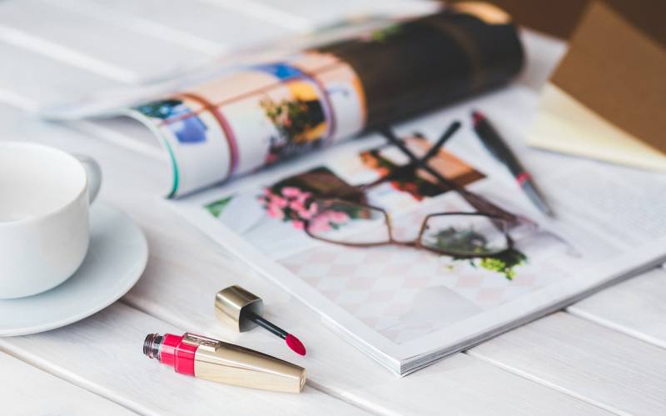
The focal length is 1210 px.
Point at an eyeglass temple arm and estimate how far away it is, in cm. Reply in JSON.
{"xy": [449, 183], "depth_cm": 76.9}
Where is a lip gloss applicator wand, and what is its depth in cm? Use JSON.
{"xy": [250, 315], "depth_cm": 63.9}
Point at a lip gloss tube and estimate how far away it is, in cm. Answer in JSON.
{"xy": [223, 363], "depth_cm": 60.3}
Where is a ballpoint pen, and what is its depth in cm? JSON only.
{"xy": [509, 161], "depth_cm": 79.5}
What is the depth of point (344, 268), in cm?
68.3
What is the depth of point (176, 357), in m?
0.607
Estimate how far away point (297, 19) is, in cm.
100.8
